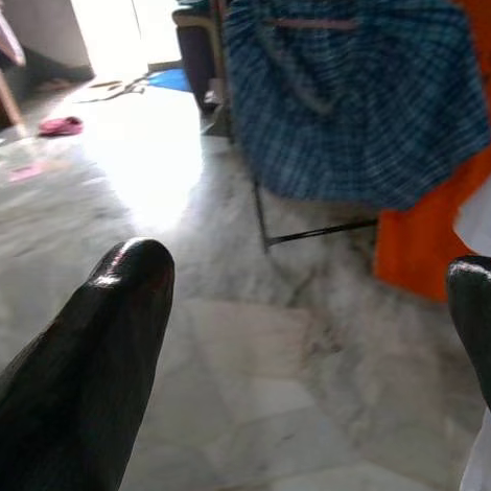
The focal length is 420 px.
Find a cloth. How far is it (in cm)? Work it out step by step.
Position in the image: (368, 114)
Opposite edges: (233, 99), (483, 99)
Apparent size = 483 - 233 = 250 px
True size ≈ 39.1 cm
Depth = focal length × true size / apparent size = 420 × 39.1 / 250 = 65.7 cm
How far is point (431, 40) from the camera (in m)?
0.549
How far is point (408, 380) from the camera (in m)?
0.873
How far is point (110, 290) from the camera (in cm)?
7.4
